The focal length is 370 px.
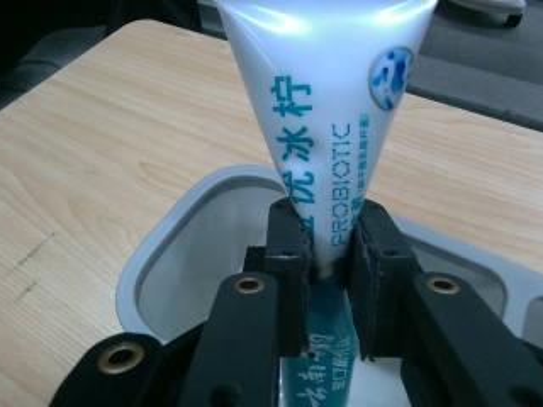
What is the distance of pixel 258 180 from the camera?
0.477 ft

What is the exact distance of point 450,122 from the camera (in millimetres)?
314

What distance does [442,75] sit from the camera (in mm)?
1256

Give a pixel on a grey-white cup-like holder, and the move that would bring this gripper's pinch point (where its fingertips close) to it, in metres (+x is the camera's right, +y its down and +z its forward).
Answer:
(187, 221), offset (-0.046, 0.000, 0.028)

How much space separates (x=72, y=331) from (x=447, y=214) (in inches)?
10.17

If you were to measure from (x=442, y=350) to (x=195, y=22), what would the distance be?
141.2 cm

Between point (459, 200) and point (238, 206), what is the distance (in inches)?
7.44

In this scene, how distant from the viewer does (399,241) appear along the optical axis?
3.13 inches

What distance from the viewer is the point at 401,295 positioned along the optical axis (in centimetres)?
7.4

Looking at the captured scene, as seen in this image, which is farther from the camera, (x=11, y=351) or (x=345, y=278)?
(x=11, y=351)

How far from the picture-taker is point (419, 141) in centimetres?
30.3

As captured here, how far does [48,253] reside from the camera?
259 mm

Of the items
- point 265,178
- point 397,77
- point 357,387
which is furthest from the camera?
point 357,387

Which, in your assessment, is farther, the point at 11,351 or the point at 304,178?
the point at 11,351

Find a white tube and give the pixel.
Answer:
[323,102]

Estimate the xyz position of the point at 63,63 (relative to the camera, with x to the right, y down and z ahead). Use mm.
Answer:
(-793, -536, 1445)

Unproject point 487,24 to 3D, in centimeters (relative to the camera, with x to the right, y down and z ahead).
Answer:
(86.9, -72.0, 142.6)

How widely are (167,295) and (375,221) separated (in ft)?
0.293

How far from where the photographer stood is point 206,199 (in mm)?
144
